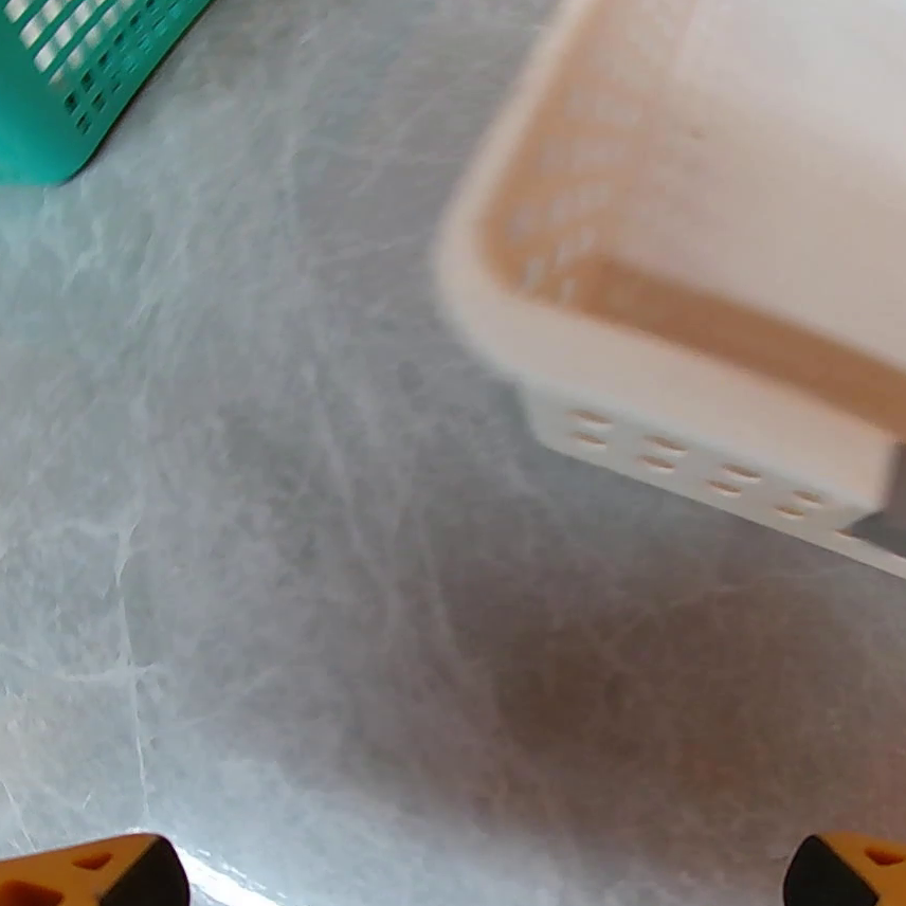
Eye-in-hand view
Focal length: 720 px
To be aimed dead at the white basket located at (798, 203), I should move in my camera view up.
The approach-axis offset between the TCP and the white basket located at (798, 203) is 136 mm.
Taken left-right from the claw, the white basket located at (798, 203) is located 92 mm to the right.
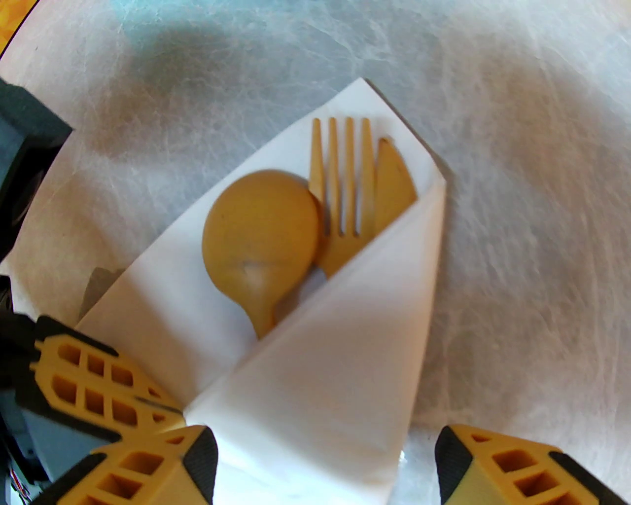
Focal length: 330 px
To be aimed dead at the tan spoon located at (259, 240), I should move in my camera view up.
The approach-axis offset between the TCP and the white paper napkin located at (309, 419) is 11 mm.
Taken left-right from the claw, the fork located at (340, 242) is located 5 mm to the right.
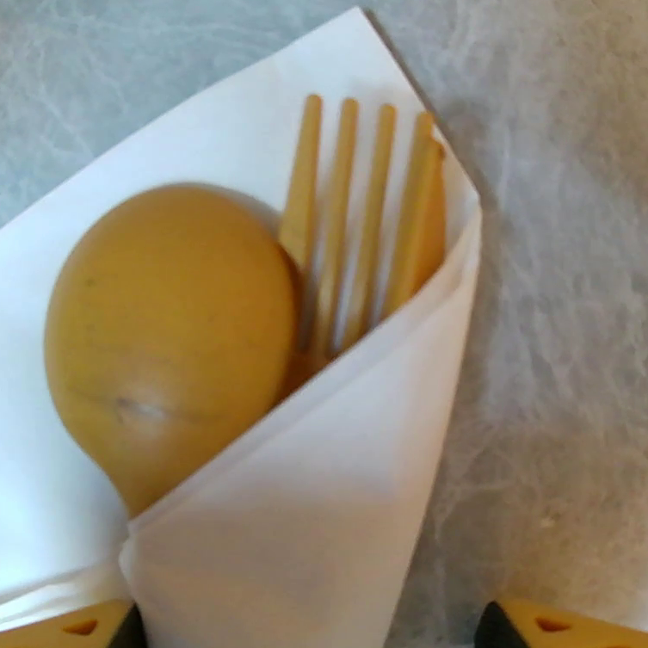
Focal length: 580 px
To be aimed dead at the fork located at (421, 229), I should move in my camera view up.
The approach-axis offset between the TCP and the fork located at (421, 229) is 22 mm.
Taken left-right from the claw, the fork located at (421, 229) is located 15 mm to the right.
